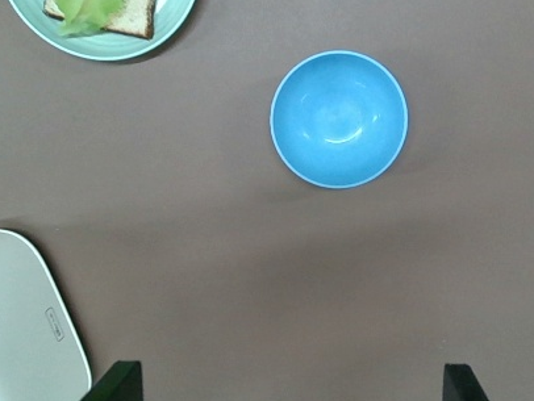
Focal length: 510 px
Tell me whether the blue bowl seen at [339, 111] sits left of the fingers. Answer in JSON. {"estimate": false}
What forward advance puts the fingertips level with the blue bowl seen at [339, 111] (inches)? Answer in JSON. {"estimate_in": 15.2}
